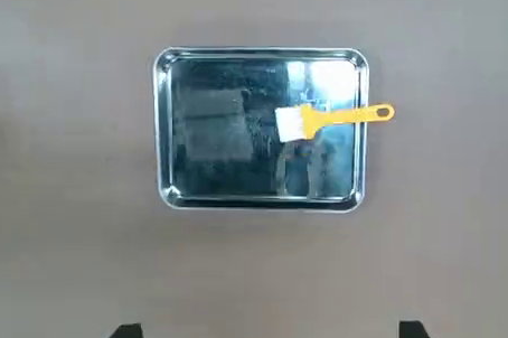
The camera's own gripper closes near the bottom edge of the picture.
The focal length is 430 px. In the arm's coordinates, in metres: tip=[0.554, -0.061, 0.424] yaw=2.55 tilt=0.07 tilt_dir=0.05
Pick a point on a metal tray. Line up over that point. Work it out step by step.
Metal tray: at (224, 159)
Where the gripper would land: (310, 164)
Gap right in the image ≈ -0.115 m
Gap up in the image ≈ 0.007 m
Image right, in the arm's axes = (cos(yaw), sin(yaw)) = (cos(2.55), sin(2.55)) = (-0.830, 0.558)
Image up, in the arm's axes = (-sin(yaw), cos(yaw)) = (-0.558, -0.830)
Move = gap right × image right + gap up × image up = -0.115 × (-0.830, 0.558) + 0.007 × (-0.558, -0.830) = (0.092, -0.070) m
Goal = tip + move = (0.554, -0.061) + (0.092, -0.070) = (0.646, -0.131) m
Length of the move = √(0.092² + (-0.070)²) = 0.116 m
Lined up before the move (within 0.02 m)? 0.116 ≥ 0.02, so no
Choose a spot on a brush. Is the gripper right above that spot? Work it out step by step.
Brush: at (301, 121)
Where the gripper would land: (310, 164)
Gap right in the image ≈ -0.011 m
Gap up in the image ≈ 0.056 m
Image right, in the arm's axes = (cos(yaw), sin(yaw)) = (cos(2.55), sin(2.55)) = (-0.830, 0.558)
Image up, in the arm's axes = (-sin(yaw), cos(yaw)) = (-0.558, -0.830)
Move = gap right × image right + gap up × image up = -0.011 × (-0.830, 0.558) + 0.056 × (-0.558, -0.830) = (-0.022, -0.053) m
Goal = tip + move = (0.554, -0.061) + (-0.022, -0.053) = (0.532, -0.114) m
Length of the move = √((-0.022)² + (-0.053)²) = 0.057 m
Lined up (within 0.02 m)? 0.057 ≥ 0.02, so no
